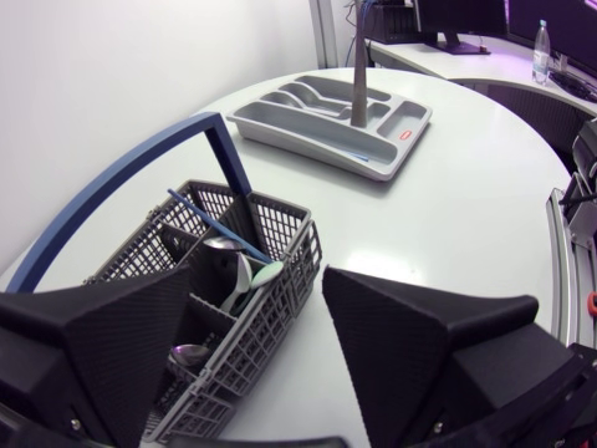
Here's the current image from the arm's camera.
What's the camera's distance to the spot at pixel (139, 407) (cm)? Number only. 6
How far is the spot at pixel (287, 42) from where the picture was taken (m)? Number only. 1.00
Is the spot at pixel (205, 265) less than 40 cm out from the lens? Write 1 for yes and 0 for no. 1
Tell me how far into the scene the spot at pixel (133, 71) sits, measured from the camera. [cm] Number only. 53
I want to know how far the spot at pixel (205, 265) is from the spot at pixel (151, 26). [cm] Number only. 66
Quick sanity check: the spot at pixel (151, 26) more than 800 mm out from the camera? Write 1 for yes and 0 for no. 0
